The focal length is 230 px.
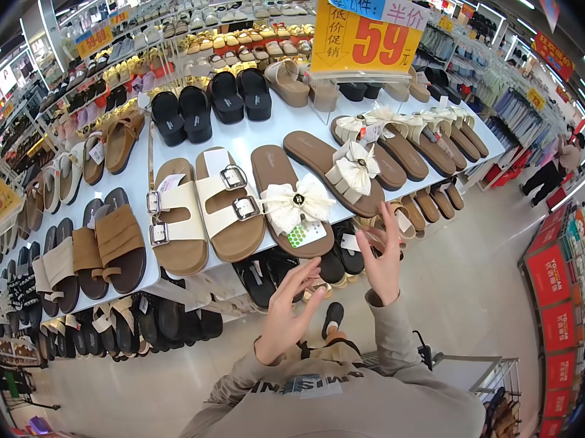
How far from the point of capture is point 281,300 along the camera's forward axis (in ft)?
0.997

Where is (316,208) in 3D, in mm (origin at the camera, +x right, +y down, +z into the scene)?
(36, -16, 342)

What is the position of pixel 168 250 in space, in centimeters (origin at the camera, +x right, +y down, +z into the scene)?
(-20.2, 5.1, 32.5)

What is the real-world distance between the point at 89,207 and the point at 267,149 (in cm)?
44.1

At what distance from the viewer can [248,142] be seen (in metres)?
0.478

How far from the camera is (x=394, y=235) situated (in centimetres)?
36.3

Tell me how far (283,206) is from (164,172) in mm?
259

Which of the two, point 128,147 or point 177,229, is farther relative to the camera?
point 128,147

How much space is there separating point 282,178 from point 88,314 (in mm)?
797

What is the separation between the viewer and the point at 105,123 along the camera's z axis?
450mm

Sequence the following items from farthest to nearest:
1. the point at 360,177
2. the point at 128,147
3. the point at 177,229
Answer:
the point at 128,147 > the point at 360,177 > the point at 177,229

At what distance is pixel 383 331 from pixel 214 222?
358 mm

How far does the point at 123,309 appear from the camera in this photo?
1.687 feet

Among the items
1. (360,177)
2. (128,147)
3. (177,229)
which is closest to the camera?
(177,229)

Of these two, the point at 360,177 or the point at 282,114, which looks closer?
the point at 360,177

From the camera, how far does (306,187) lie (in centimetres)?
34.3

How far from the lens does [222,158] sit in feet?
1.234

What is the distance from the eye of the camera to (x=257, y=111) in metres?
0.495

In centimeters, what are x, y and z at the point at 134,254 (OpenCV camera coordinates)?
(-28.5, 6.4, 33.2)

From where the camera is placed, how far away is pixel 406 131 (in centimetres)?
49.3

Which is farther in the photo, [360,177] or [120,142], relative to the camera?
[120,142]

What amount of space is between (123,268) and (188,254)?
0.147m

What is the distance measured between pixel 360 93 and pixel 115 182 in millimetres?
690
